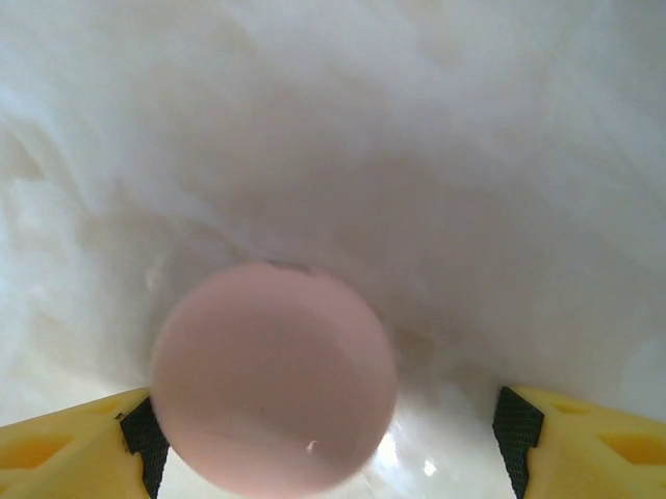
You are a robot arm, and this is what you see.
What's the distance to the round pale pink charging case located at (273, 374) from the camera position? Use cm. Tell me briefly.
About 8.0cm from the camera.

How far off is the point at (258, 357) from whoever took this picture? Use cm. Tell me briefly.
The camera is 7.9cm from the point at (258, 357).

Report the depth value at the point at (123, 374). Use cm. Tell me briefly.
About 10.0cm from the camera.

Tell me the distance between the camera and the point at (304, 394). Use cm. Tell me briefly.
Maybe 8.4cm.

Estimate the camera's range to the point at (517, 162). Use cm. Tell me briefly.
It's about 8.0cm away.

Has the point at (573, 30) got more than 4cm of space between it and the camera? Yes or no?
Yes

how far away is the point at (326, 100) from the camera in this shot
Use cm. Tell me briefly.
8.1cm, roughly.

